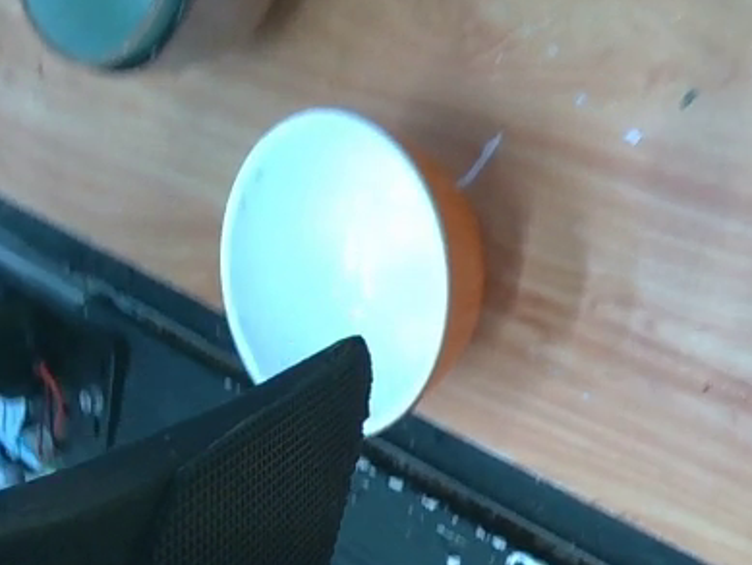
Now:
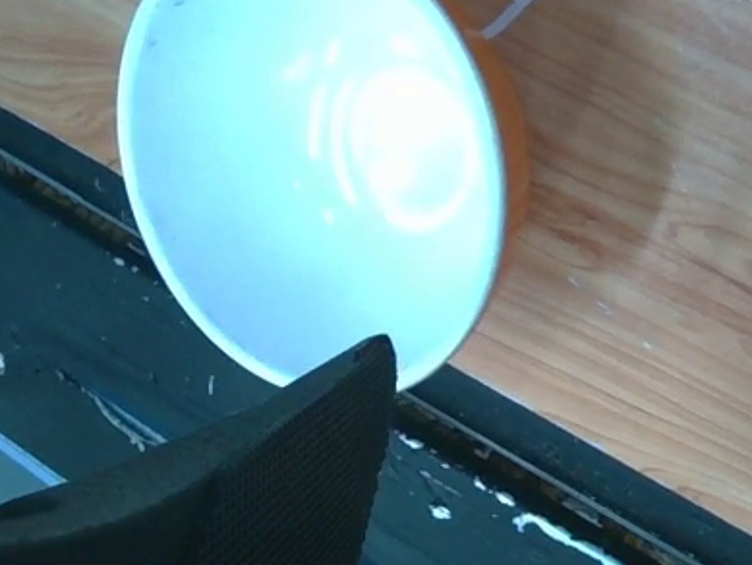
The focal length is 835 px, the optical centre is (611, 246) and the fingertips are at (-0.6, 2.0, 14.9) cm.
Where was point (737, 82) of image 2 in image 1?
[621, 192]
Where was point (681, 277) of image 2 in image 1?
[603, 339]
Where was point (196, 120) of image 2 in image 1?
[270, 256]
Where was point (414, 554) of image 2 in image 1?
out of view
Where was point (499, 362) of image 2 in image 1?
[487, 424]
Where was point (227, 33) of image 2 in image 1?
[290, 195]
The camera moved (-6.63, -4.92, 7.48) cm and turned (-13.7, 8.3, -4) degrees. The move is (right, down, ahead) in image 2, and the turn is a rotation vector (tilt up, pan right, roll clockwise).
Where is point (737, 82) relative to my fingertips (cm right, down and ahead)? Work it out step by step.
Same point in image 1: (621, 192)
Lens distortion: small
With the camera's turn undone = (621, 192) rotated by (13.7, -8.3, 4) degrees = (508, -21)
Disparity in x = 508 − 737 = -229 px
Pixels from centre = 508 − 611 = -103 px
Depth = (focal length × move right − pixels from centre × move ahead) ÷ disparity = (835 × (-6.63) − (-103) × 7.48) ÷ (-229) = (-5536.05 − (-770.44)) ÷ (-229) = -4765.61 ÷ (-229) = 20.8 cm
Right of the camera = (x − centre x) × depth ÷ focal length = (737 − 611) × 20.8 ÷ 835 = 3.1 cm
Down from the camera = (y − centre y) × depth ÷ focal length = (82 − 246) × 20.8 ÷ 835 = -4.1 cm
Offset = (right, down, depth) − fingertips = (3.1, -4.1, 20.8) − (-0.6, 2.0, 14.9) = (3.7, -6.1, 5.9) cm
Is that point where the fingertips would close? no
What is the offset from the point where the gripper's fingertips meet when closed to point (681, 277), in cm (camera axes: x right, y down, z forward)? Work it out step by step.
Same point in image 1: (603, 339)
Lens distortion: small
With the camera's turn undone = (603, 339) rotated by (13.7, -8.3, 4) degrees = (481, 133)
Disparity in x = 481 − 681 = -200 px
Pixels from centre = 481 − 611 = -130 px
Depth = (focal length × move right − pixels from centre × move ahead) ÷ disparity = (835 × (-6.63) − (-130) × 7.48) ÷ (-200) = (-5536.05 − (-972.4)) ÷ (-200) = -4563.65 ÷ (-200) = 22.8 cm
Right of the camera = (x − centre x) × depth ÷ focal length = (681 − 611) × 22.8 ÷ 835 = 1.9 cm
Down from the camera = (y − centre y) × depth ÷ focal length = (277 − 246) × 22.8 ÷ 835 = 0.8 cm
Offset = (right, down, depth) − fingertips = (1.9, 0.8, 22.8) − (-0.6, 2.0, 14.9) = (2.5, -1.2, 7.9) cm
Is that point where the fingertips would close? no
